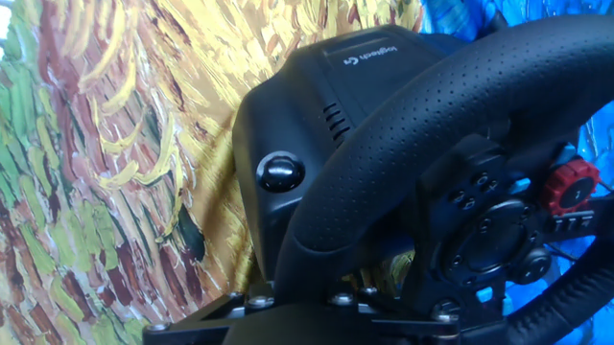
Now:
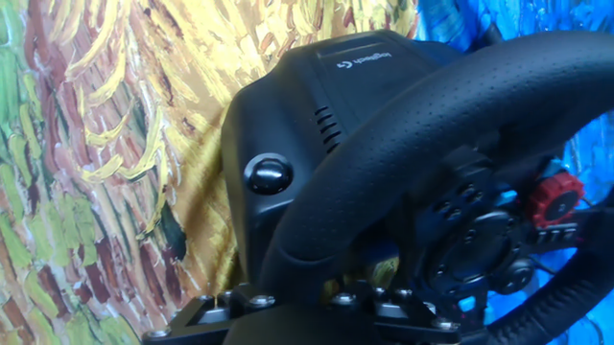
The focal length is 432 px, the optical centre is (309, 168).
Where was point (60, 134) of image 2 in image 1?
[77, 144]
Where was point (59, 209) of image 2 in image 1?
[79, 216]
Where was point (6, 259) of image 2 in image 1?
[31, 266]
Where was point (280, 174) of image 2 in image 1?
[291, 171]
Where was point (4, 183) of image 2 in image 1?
[25, 194]
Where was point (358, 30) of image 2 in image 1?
[363, 26]
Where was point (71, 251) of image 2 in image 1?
[93, 256]
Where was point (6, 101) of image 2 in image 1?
[23, 114]
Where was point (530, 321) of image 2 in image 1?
[549, 311]
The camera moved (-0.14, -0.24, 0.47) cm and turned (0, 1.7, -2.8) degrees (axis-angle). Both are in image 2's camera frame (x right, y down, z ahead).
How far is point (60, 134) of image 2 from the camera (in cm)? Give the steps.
Match in image 1: (77, 144)
Lens distortion: small
Without the rotation = (77, 144) rotated by (0, -1.7, 2.8) degrees = (62, 132)
Shift in x = 62 - 60 = 2 px, too small to triangulate
Depth by eye ≈ 39.3 cm
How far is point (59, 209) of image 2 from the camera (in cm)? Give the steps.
Match in image 1: (79, 216)
Lens distortion: small
Without the rotation = (79, 216) rotated by (0, -1.7, 2.8) degrees = (60, 205)
Shift in y = 205 - 209 = -4 px, too small to triangulate
Depth by eye ≈ 38.2 cm
